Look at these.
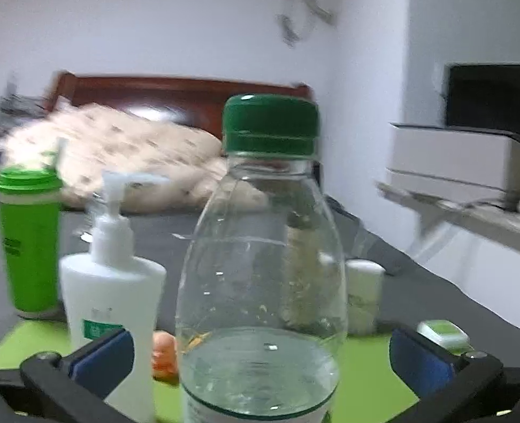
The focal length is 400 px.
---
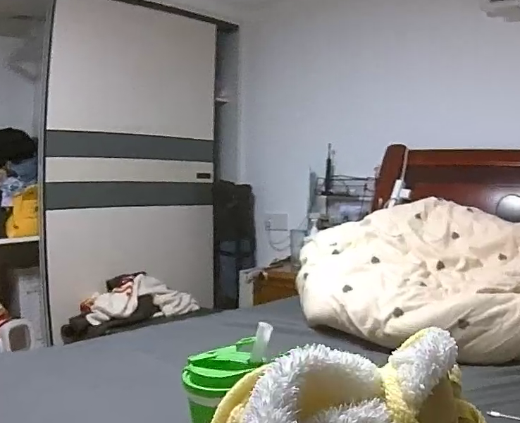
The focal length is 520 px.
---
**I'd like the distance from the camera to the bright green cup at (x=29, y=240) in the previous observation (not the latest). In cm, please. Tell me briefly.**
39 cm.

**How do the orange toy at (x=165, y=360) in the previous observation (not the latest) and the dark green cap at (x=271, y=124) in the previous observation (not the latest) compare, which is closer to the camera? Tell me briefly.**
It looks like the dark green cap is nearer.

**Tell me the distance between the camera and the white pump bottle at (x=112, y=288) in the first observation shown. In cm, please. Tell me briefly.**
Roughly 21 cm.

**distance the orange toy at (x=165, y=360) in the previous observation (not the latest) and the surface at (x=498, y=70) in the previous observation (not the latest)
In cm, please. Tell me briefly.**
Just about 93 cm.

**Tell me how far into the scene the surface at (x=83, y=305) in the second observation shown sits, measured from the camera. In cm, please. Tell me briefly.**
That's 233 cm.

